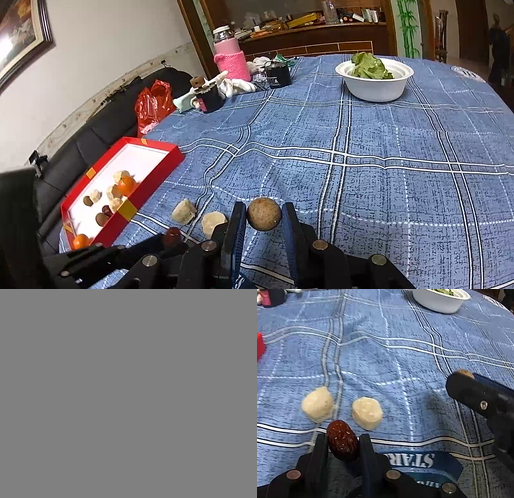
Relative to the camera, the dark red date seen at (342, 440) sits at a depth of 114 mm.
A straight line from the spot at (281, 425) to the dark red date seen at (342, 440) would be 75 mm long.
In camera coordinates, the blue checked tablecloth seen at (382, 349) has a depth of 223 mm.
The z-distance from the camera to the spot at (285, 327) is 246 mm.
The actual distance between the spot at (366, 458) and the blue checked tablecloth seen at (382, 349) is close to 157 mm.
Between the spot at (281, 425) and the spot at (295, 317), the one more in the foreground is the spot at (281, 425).
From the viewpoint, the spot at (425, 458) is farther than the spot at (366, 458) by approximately 57 mm.
